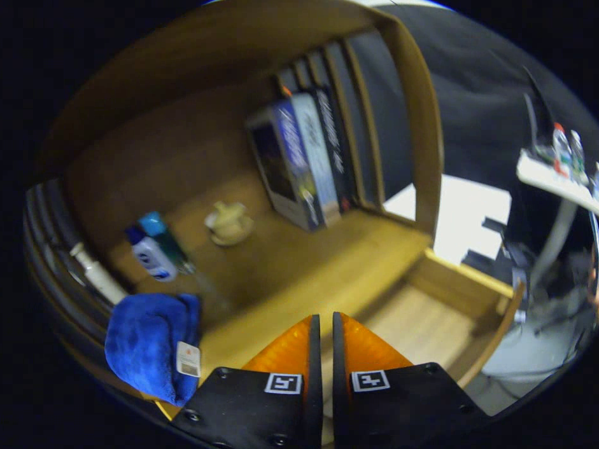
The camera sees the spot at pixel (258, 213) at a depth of 51.8 cm.
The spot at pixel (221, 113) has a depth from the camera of 36.3 cm.
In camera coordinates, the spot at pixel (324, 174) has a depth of 39.5 cm.
